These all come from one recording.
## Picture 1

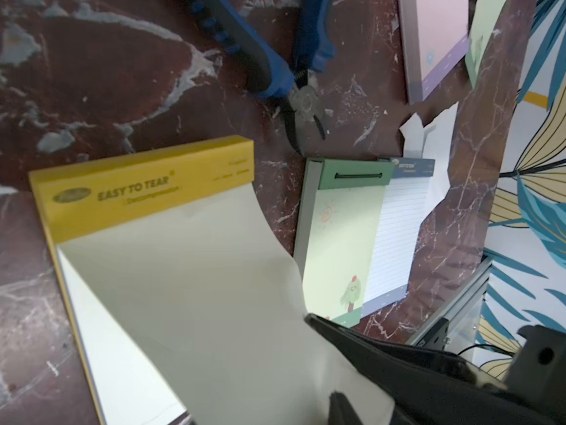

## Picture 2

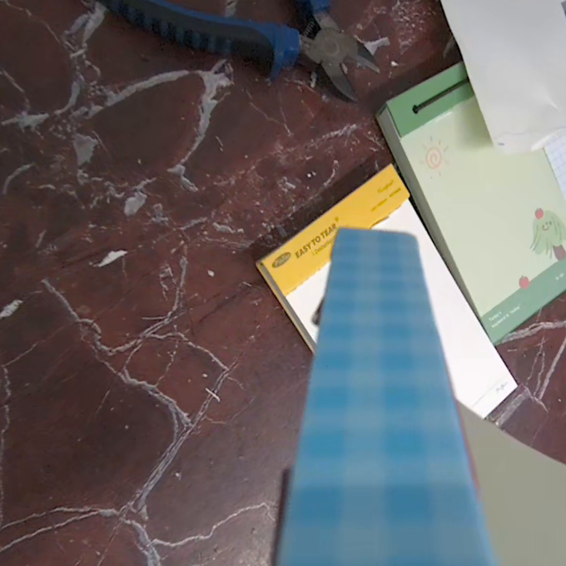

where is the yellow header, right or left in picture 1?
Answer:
Left.
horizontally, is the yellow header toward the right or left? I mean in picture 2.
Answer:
Right.
